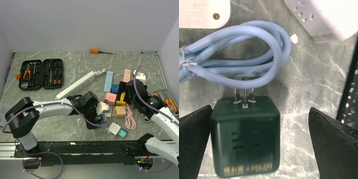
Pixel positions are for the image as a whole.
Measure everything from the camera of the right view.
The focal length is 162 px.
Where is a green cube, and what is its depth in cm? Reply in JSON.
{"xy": [245, 141], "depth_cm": 12.5}
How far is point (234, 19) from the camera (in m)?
0.157
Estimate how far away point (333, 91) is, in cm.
19.3
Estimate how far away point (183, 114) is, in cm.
17.1
